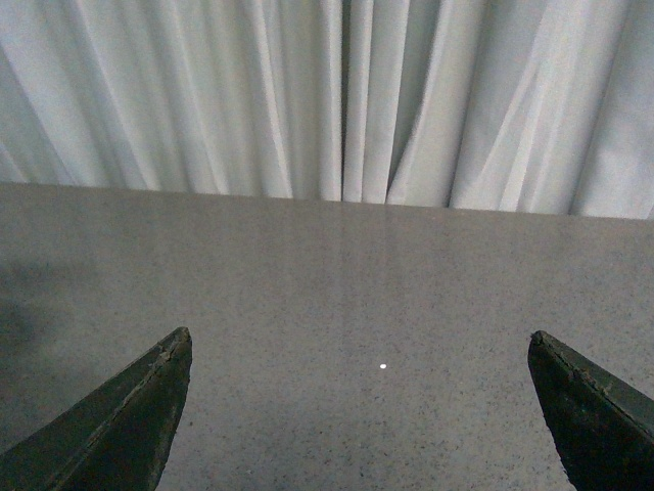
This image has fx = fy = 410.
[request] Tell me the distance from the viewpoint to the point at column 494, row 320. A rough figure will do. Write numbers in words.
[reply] Seventeen inches.
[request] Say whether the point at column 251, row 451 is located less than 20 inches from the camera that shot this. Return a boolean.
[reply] True
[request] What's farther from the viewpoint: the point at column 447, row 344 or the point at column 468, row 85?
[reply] The point at column 468, row 85.
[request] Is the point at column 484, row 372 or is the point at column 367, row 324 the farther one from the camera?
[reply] The point at column 367, row 324.
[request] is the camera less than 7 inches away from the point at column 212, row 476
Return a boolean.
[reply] False
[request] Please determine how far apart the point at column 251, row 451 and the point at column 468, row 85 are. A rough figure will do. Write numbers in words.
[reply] Twenty inches.
